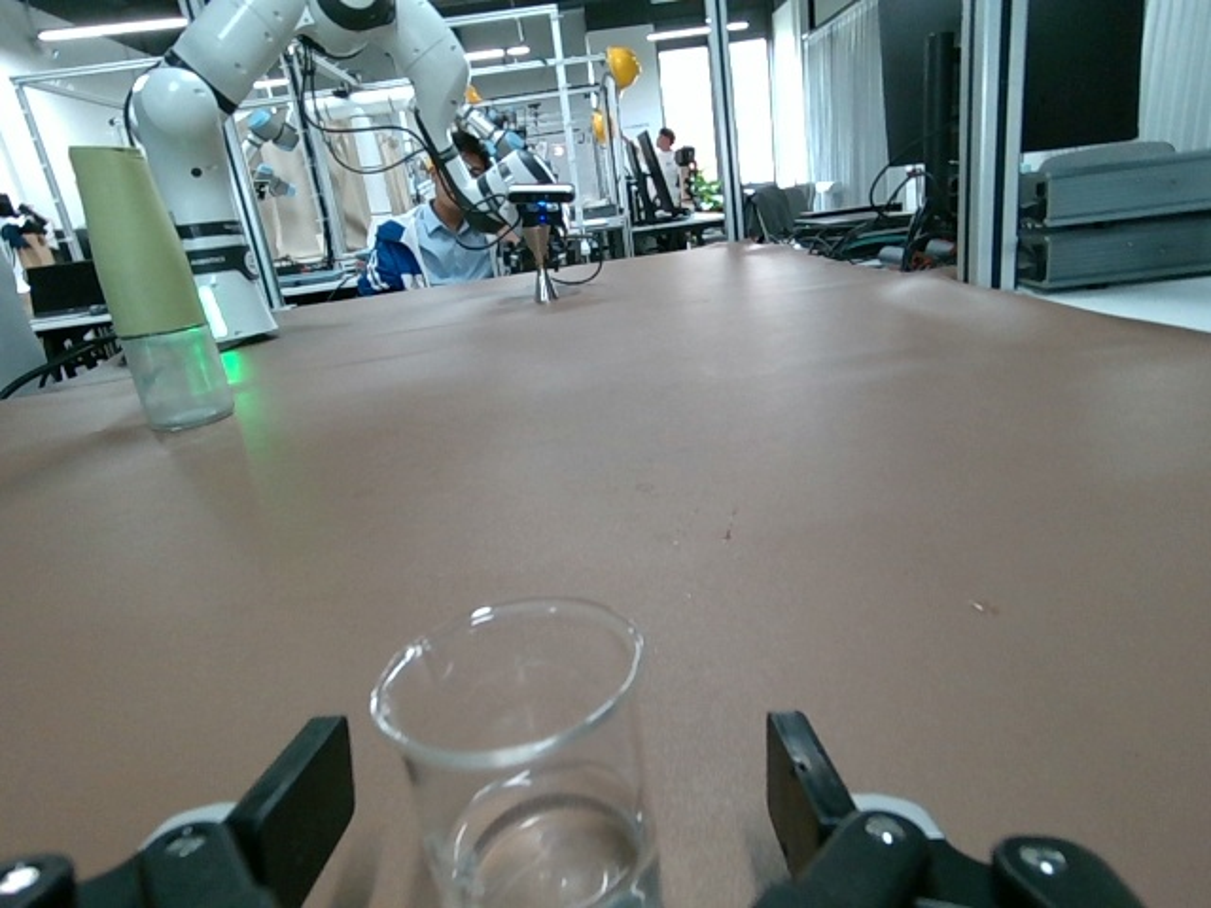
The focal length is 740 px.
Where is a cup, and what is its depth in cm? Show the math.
Position in the image: (506, 708)
Edges: (407, 766), (639, 750)
Size in pixels = √((639 − 407)² + (766 − 750)²) = 233 px
Physical size ≈ 6.4 cm
Distance from the camera = focal length × physical size ÷ size in pixels = 740 × 6.4 ÷ 233 = 20.3 cm
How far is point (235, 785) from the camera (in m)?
0.20
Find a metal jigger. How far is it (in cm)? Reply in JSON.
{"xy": [536, 235], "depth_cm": 112.2}
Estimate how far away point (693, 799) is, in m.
0.18
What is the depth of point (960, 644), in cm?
22.0
